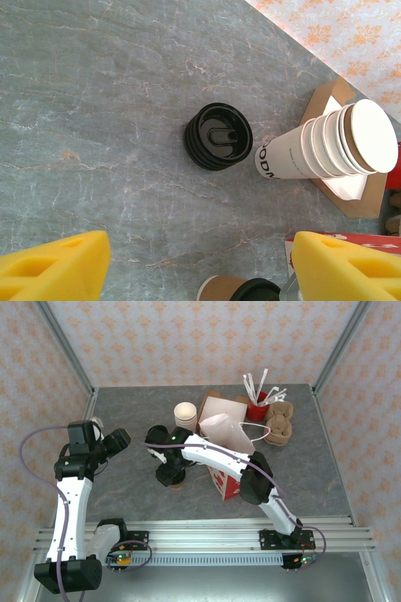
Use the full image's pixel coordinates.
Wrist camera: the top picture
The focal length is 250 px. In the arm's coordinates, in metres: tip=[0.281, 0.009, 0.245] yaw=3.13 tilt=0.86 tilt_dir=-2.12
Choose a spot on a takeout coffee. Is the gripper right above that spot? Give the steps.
Takeout coffee: at (241, 289)
Where the gripper would land: (102, 224)
Gap right in the picture ≈ 0.131 m
Gap up in the picture ≈ -0.066 m
Picture right, in the arm's axes = (cos(yaw), sin(yaw)) = (cos(3.13), sin(3.13)) = (-1.000, 0.012)
Picture up, in the arm's axes = (-sin(yaw), cos(yaw)) = (-0.012, -1.000)
Move = gap right * picture right + gap up * picture up = 0.131 * (-1.000, 0.012) + (-0.066) * (-0.012, -1.000) = (-0.130, 0.068) m
New position = tip + move = (0.281, 0.009) + (-0.130, 0.068) = (0.151, 0.077) m
Distance to move = sqrt((-0.130)^2 + 0.068^2) = 0.147 m
Lined up (within 0.02 m)? 0.147 >= 0.02, so no
